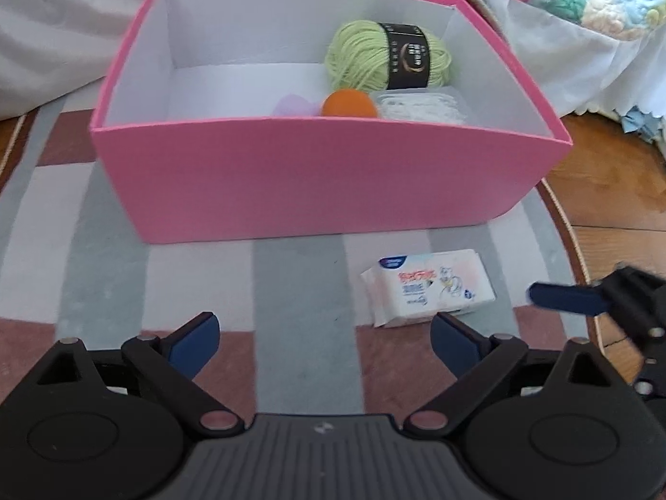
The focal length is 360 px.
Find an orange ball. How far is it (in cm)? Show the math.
Location: (350, 105)
Endpoints: (323, 103), (374, 104)
Size in the image = √((374 − 323)² + (104 − 103)²) = 51 px
Real size ≈ 3.6 cm
Distance from the camera = focal length × real size / size in the image = 360 × 3.6 / 51 = 25.4 cm
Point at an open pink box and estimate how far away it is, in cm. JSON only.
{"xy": [318, 186], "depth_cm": 19.6}
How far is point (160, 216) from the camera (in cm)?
19.6
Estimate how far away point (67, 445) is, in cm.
4.3
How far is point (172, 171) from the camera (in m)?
0.164
